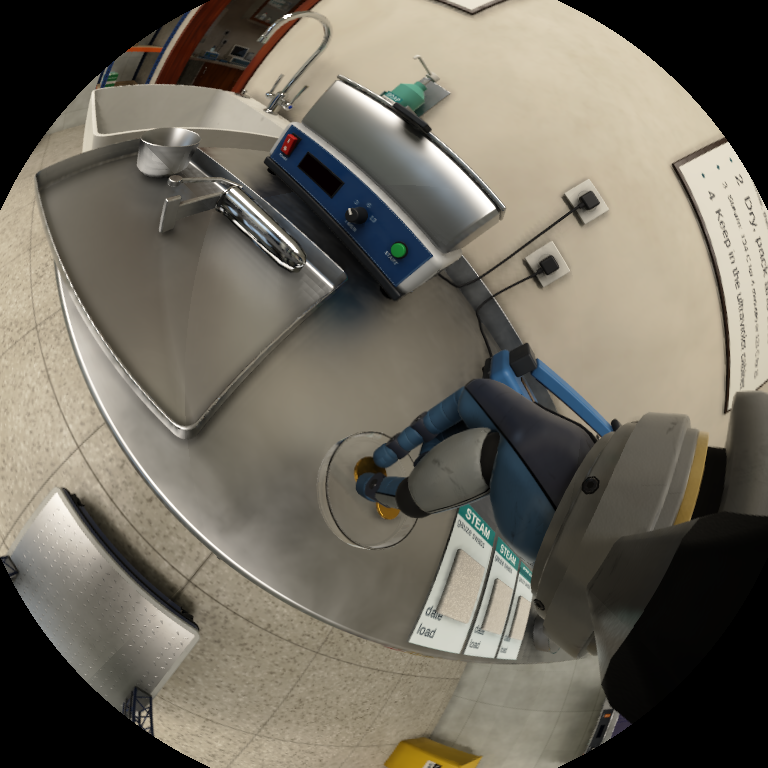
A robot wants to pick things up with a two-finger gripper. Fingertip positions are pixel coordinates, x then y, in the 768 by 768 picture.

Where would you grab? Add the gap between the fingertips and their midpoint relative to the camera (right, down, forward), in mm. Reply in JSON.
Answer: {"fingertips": [[147, 222], [187, 232]], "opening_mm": 41, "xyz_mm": [-173, -125, 122]}

